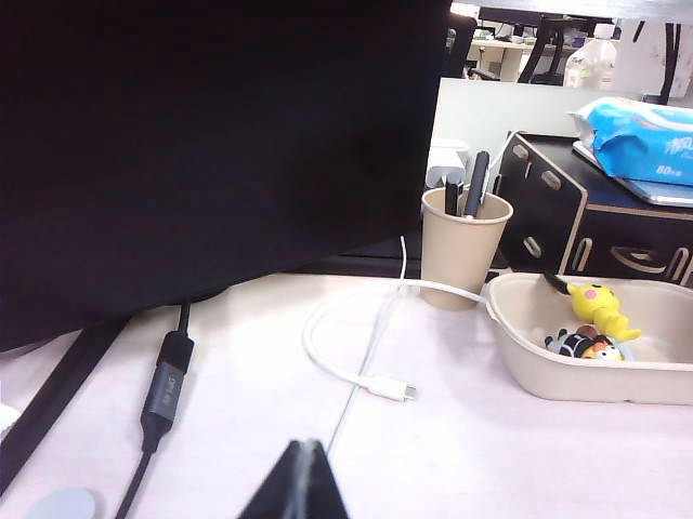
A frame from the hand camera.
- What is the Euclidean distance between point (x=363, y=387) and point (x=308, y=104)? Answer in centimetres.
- 20 cm
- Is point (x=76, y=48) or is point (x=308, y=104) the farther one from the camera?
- point (x=308, y=104)
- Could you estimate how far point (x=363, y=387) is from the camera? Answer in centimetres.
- 34 cm
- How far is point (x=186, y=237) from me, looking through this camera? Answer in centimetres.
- 31 cm
